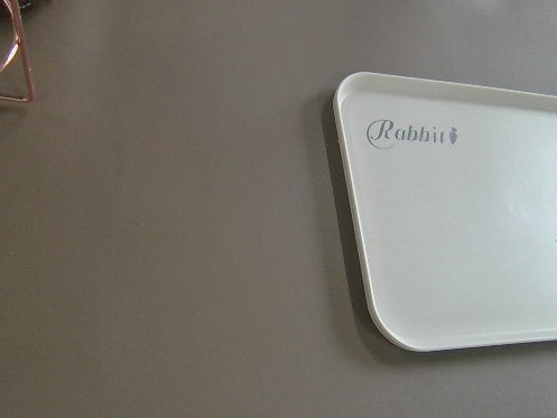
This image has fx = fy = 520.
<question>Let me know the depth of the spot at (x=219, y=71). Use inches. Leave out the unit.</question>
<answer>15.4</answer>
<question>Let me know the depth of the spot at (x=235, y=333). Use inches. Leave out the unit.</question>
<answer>12.5</answer>
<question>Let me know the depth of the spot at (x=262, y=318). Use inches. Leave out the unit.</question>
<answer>12.8</answer>
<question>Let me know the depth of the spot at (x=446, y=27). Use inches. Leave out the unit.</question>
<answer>19.5</answer>
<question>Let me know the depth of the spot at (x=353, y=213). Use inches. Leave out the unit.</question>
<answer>14.4</answer>
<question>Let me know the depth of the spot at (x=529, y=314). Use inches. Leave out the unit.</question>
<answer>15.3</answer>
